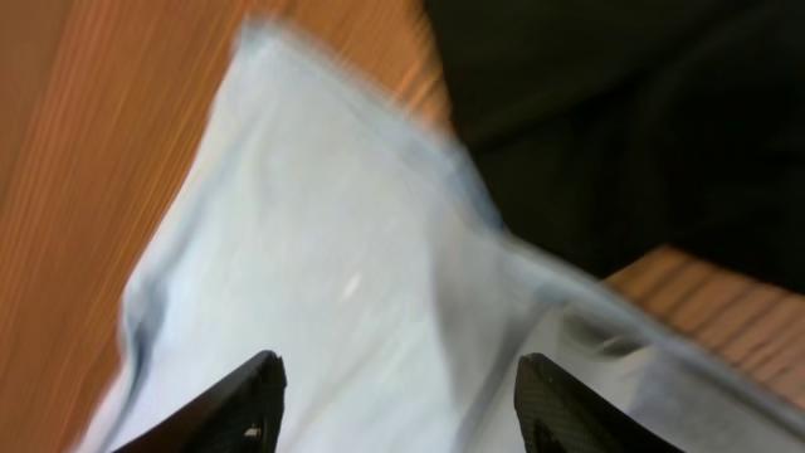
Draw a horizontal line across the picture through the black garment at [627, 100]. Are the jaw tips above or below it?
Below.
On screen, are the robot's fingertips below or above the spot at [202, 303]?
Below.
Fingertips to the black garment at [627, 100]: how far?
0.125 m.
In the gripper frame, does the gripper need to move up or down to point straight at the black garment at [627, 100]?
Up.
